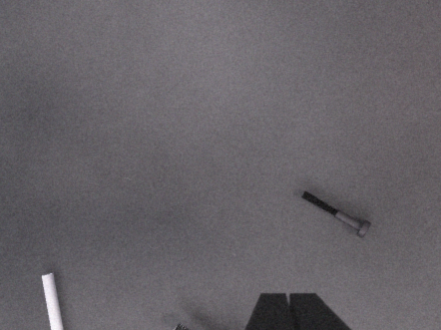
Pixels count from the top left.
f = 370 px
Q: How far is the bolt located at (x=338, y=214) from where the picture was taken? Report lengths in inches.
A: The camera is 6.1 in from the bolt located at (x=338, y=214).
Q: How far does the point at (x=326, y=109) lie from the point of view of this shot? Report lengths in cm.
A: Around 16.3 cm.
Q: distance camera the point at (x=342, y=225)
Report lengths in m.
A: About 0.159 m from the camera.
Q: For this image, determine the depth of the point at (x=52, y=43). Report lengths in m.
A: The depth is 0.220 m.
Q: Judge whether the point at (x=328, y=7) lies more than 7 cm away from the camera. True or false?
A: true
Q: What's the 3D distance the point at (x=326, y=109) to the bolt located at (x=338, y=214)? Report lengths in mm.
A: approx 47 mm
